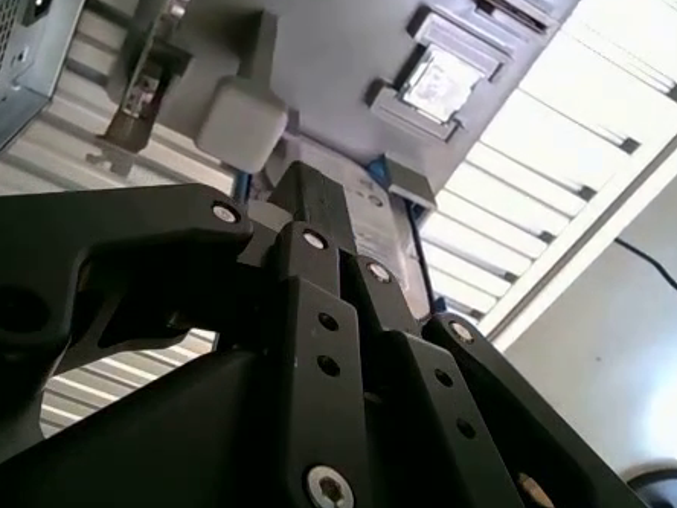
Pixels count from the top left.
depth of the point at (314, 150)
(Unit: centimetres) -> ~35.7cm
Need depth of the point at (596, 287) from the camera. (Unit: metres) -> ~1.476m
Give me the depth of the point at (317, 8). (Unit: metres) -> ~0.325m
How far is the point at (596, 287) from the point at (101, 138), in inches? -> ~56.2in
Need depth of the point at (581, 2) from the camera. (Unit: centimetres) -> ~34.2cm
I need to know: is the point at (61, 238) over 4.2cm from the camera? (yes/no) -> yes
